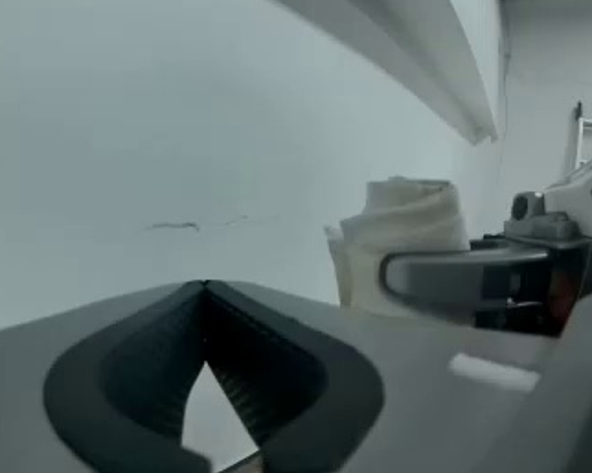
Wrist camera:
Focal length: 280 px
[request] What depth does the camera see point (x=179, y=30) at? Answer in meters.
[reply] I'd estimate 0.236 meters.
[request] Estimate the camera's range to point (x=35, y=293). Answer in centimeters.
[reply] Its depth is about 23.0 centimeters.
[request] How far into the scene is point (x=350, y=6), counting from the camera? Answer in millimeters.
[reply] 488 millimeters from the camera.
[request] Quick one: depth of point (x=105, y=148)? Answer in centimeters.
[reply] 23.1 centimeters.
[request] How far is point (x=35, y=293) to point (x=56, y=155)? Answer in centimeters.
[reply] Around 16.3 centimeters.
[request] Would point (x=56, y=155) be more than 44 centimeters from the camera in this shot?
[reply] nope
